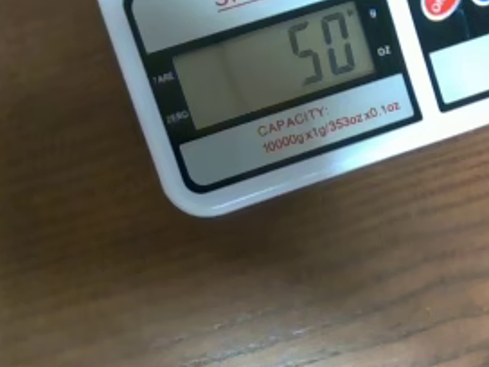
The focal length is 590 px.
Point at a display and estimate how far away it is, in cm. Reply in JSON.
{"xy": [306, 54], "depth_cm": 15.4}
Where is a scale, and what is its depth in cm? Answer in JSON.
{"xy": [333, 33], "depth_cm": 15.5}
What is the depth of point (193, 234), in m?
0.167
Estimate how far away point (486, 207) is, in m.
0.177
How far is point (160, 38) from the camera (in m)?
0.148
